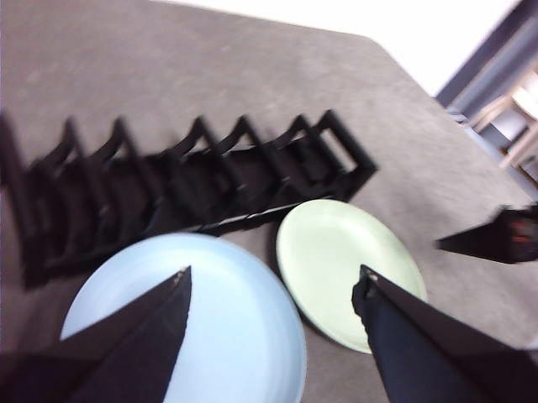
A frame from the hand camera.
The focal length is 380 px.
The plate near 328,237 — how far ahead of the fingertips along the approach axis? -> 33.1 centimetres
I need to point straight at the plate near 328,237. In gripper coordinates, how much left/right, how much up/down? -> right 6.8 centimetres, down 14.3 centimetres
